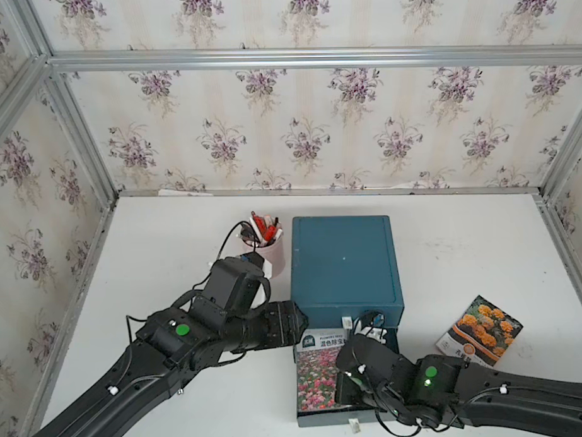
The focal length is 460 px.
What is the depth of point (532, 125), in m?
1.127
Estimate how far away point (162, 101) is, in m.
1.062
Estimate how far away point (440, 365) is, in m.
0.587
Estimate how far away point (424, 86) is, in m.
1.049
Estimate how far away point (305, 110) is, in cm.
108.8
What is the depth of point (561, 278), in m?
1.073
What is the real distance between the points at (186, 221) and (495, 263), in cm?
78.1
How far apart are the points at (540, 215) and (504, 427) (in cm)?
82.1
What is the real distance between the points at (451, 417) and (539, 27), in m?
0.816
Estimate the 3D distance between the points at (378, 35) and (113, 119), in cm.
63.3
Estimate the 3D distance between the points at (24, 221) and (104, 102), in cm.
32.3
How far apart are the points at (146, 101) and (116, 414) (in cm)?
79.4
